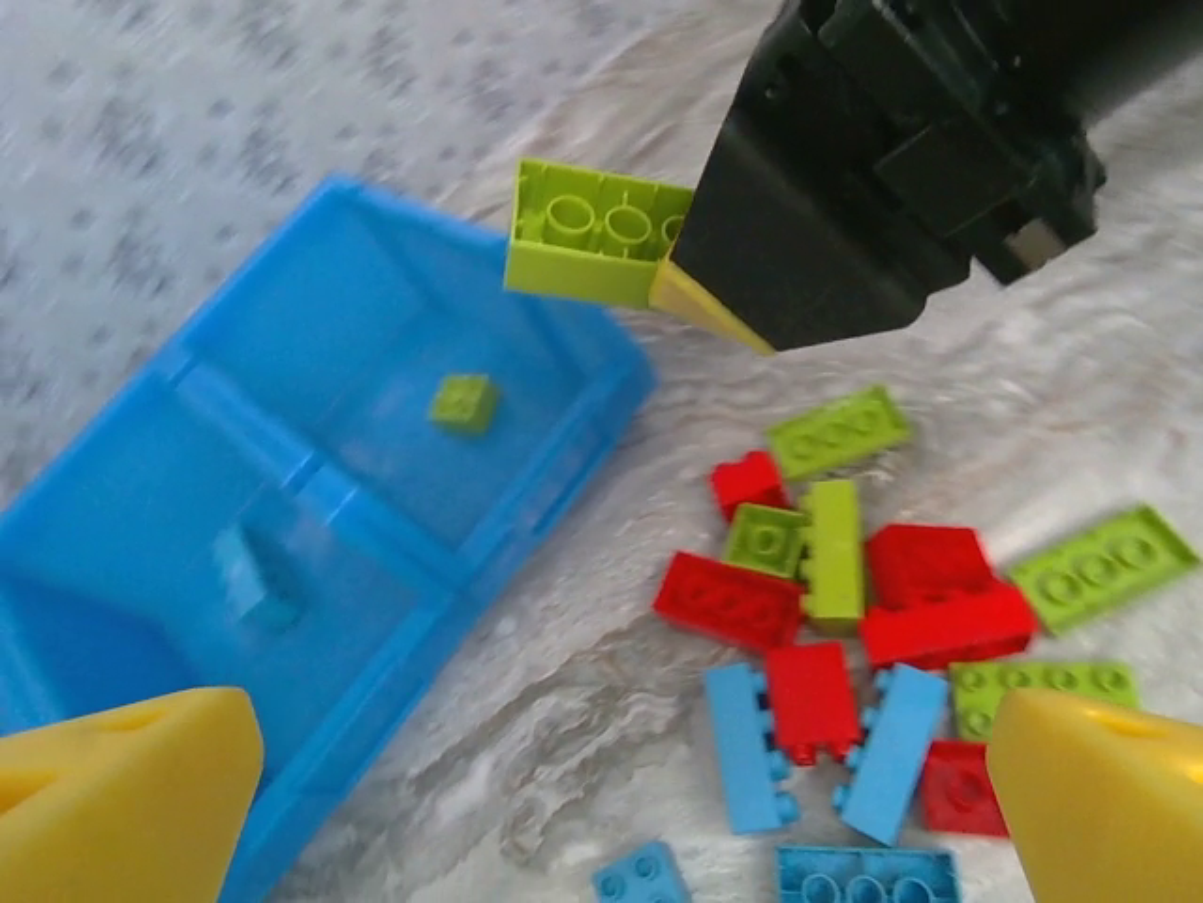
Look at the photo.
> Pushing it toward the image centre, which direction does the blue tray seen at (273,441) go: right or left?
right
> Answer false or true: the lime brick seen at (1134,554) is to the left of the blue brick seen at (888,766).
false
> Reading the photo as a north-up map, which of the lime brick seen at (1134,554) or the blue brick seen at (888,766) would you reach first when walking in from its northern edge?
the lime brick
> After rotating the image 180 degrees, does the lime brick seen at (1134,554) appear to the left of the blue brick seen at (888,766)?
yes
